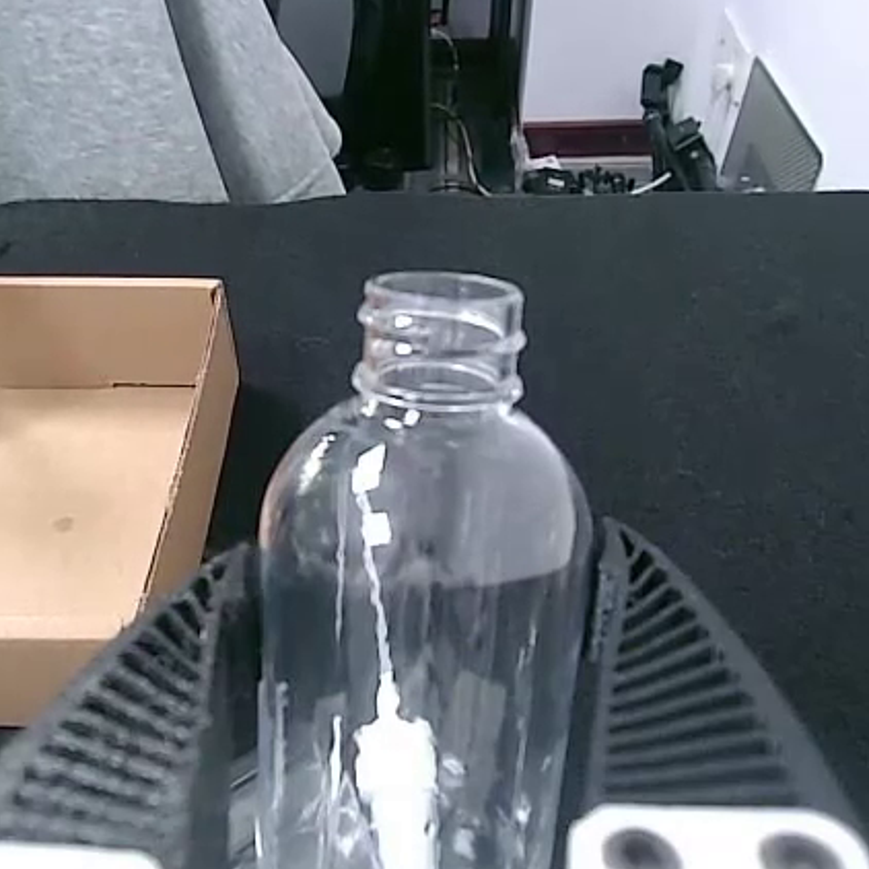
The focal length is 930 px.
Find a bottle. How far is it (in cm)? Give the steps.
Location: (427, 517)
Opposite edges: (261, 594), (585, 596)
Size in pixels = √((585 - 261)² + (596 - 594)²) = 324 px
True size ≈ 4.3 cm
Distance from the camera = focal length · true size / size in pixels = 930 · 4.3 / 324 = 12.3 cm
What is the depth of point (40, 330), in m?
0.35
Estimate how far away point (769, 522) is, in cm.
31.8
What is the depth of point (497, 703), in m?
0.12
